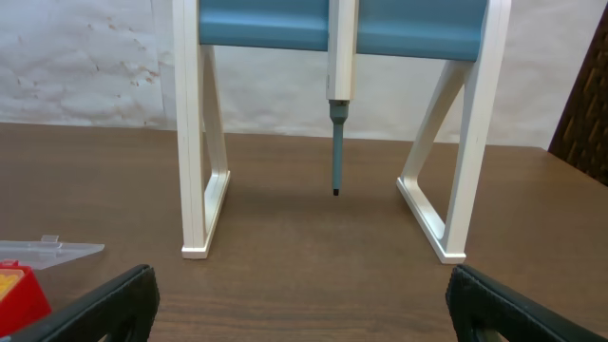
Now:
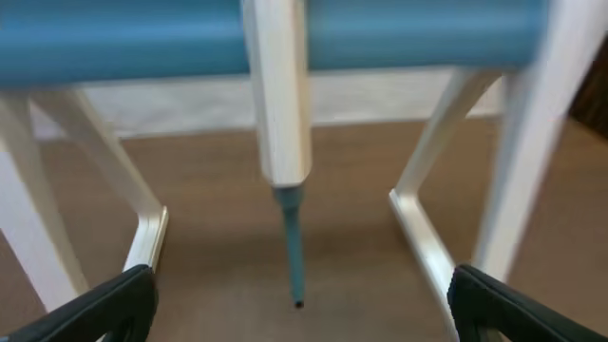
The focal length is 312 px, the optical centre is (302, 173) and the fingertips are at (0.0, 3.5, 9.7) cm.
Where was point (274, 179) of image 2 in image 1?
[335, 96]
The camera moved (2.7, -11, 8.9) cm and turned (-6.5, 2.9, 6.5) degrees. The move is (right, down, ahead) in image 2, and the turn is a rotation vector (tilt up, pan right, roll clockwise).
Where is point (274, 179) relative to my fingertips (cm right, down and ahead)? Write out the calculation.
In image 1: (335, 96)
Lens distortion: small
Without the rotation = (335, 96) rotated by (6.5, -2.9, -6.5) degrees = (309, 55)
Shift in y = 55 − 179 = -124 px
Pixels from centre = 55 − 173 = -118 px
Depth = (focal length × move down − pixels from centre × move ahead) / shift = (312 × (-11) − (-118) × 8.9) / (-124) = (-3432 − (-1050.2)) / (-124) = -2381.8 / (-124) = 19.2 cm
Right of the camera = (x − centre x) × depth / focal length = (274 − 302) × 19.2 / 312 = -1.7 cm
Down from the camera = (y − centre y) × depth / focal length = (179 − 173) × 19.2 / 312 = 0.4 cm
Offset = (right, down, depth) − fingertips = (-1.7, 0.4, 19.2) − (0.0, 3.5, 9.7) = (-1.7, -3.1, 9.5) cm
Would the fingertips close on that exact spot? no
